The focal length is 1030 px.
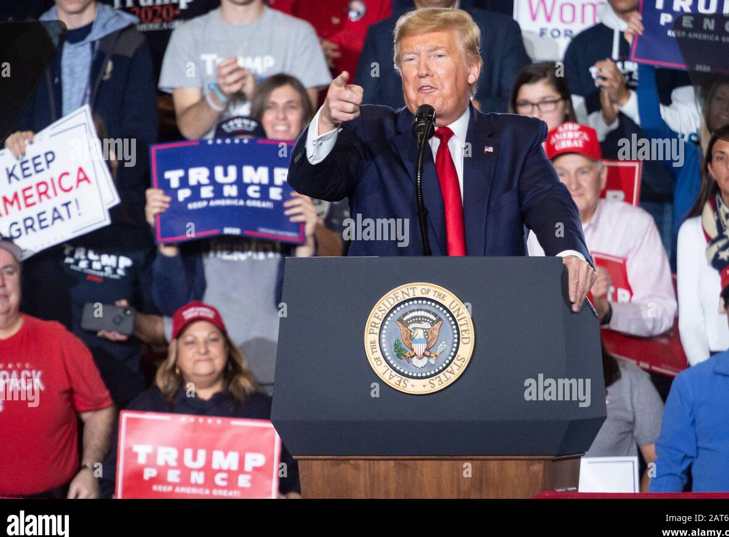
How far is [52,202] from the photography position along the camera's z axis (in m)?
4.85

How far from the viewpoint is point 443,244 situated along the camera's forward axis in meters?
2.25

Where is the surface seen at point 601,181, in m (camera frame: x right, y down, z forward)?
(1.08, -0.40, 4.68)

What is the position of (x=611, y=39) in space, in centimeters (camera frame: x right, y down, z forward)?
(115, -106, 476)

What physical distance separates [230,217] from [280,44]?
85 cm

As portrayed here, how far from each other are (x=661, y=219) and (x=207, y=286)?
2100 mm

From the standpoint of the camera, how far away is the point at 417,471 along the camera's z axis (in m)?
1.90

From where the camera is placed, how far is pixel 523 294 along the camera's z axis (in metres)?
1.92

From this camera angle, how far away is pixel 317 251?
15.5 ft

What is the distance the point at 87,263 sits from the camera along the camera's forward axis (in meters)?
4.80

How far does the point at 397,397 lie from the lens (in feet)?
6.18

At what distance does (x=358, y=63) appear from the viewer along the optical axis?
15.6 feet

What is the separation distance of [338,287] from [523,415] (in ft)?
1.36

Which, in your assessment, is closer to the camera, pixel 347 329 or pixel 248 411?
pixel 347 329

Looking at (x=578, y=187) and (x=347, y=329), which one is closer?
(x=347, y=329)

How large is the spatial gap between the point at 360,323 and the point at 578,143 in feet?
9.67

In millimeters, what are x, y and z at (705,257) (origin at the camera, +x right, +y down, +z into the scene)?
(1539, -48, 4616)

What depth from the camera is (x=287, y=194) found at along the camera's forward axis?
188 inches

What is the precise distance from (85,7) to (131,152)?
29.8 inches

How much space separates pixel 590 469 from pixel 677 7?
7.07 ft
